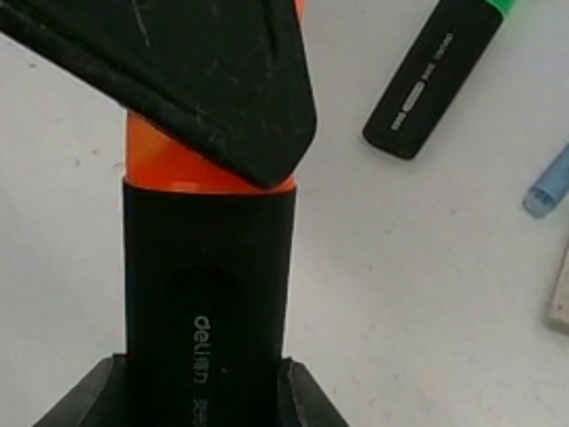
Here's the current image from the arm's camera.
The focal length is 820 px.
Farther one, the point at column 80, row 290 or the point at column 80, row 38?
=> the point at column 80, row 290
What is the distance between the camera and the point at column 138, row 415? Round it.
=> 14 cm
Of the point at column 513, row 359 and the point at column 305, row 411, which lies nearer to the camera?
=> the point at column 305, row 411
